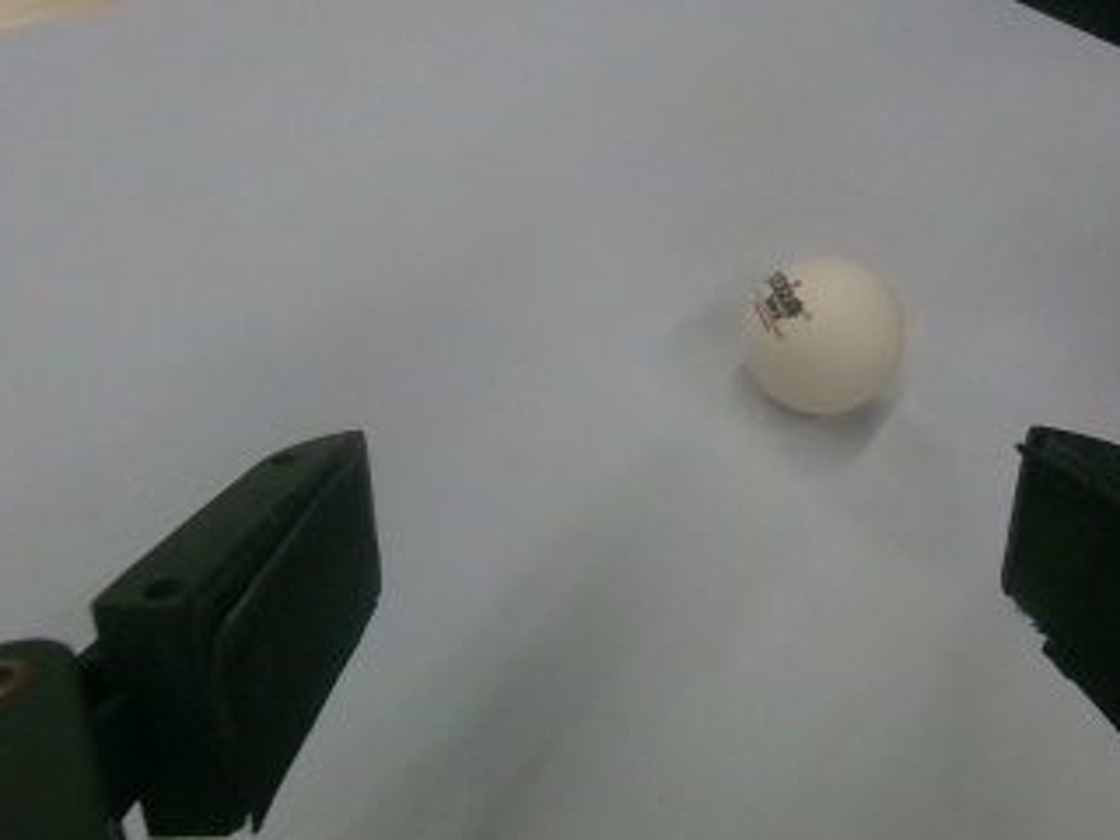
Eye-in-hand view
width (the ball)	3.7 cm
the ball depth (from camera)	17.6 cm
